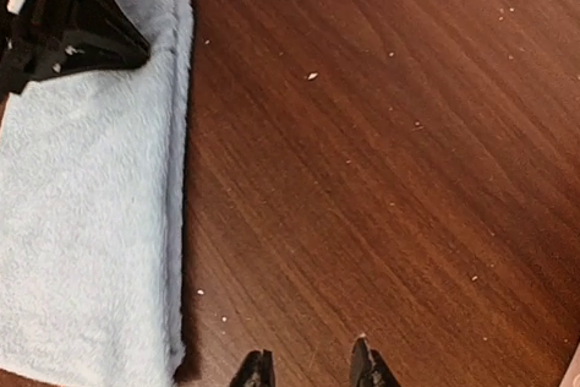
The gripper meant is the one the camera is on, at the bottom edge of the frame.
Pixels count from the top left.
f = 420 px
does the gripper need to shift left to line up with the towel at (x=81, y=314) Yes
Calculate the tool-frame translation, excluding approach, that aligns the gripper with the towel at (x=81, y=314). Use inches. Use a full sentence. The sideways and vertical offset from the gripper's axis to the towel at (x=81, y=314) is 5.9 in to the left and 4.2 in down.
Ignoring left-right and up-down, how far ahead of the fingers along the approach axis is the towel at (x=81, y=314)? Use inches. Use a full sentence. To be level with the towel at (x=81, y=314), the gripper must still advance 4.2 in.
